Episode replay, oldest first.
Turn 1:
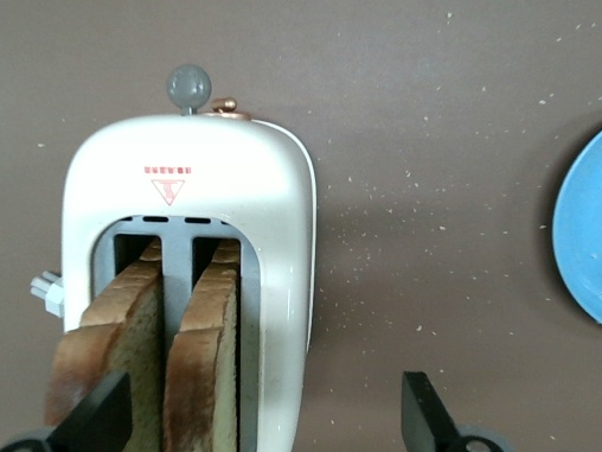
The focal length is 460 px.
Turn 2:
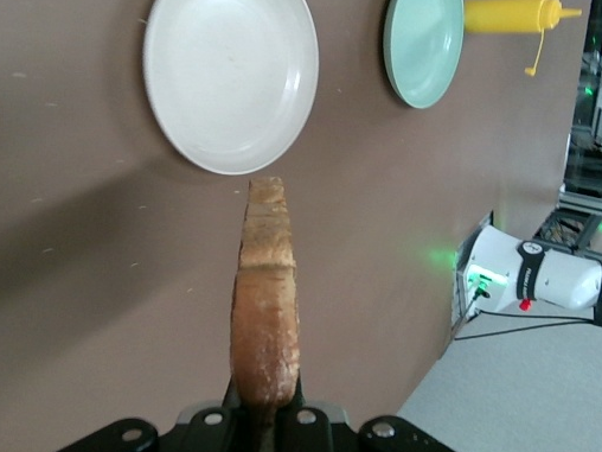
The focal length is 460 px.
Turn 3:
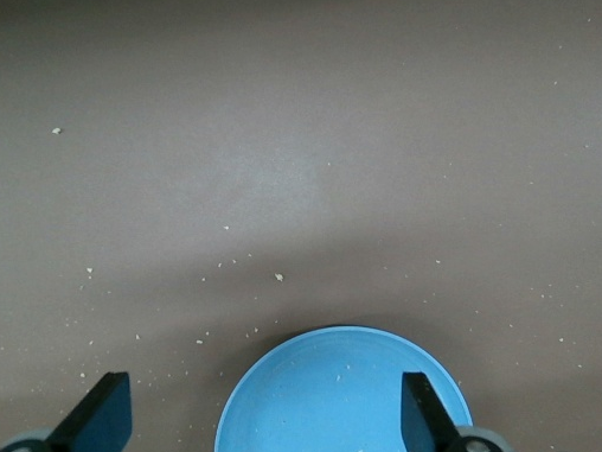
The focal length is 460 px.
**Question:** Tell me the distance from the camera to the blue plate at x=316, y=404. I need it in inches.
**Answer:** That's 14.5 inches.

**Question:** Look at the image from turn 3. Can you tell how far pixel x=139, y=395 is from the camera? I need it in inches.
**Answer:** The depth is 14.4 inches.

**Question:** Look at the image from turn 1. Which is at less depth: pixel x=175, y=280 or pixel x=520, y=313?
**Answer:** Pixel x=175, y=280 is closer.

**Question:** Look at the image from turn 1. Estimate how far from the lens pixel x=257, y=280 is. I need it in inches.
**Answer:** The depth is 9.3 inches.

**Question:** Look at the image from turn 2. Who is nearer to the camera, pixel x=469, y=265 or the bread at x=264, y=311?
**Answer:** The bread at x=264, y=311, it seems.

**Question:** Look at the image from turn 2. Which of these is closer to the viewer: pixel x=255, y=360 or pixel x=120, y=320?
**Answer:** Pixel x=255, y=360 is the nearer one.

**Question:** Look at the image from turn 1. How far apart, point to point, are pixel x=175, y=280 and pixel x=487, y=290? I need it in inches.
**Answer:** Estimated: 10.9 inches.

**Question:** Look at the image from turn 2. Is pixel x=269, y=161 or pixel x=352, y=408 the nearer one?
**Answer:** Pixel x=269, y=161 is closer.

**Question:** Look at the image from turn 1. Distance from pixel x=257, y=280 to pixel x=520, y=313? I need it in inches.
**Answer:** Straight line: 10.6 inches.

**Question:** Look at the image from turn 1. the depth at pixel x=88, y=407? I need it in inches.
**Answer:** Roughly 5.0 inches.

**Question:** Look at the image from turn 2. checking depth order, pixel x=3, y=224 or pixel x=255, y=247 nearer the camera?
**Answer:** That's pixel x=255, y=247.

